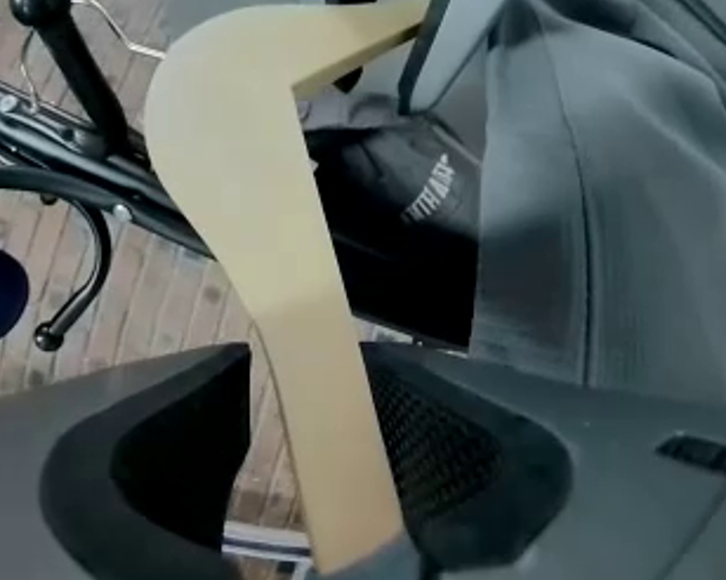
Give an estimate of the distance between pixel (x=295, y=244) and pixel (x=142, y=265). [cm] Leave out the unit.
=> 64.8
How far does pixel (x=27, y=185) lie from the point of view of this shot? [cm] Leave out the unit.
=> 13.8
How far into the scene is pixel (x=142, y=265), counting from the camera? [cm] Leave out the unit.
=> 60.2
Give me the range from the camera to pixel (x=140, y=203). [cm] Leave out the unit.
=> 17.1
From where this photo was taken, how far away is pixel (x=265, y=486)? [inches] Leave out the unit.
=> 28.2
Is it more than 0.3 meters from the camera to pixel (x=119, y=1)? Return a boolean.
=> True
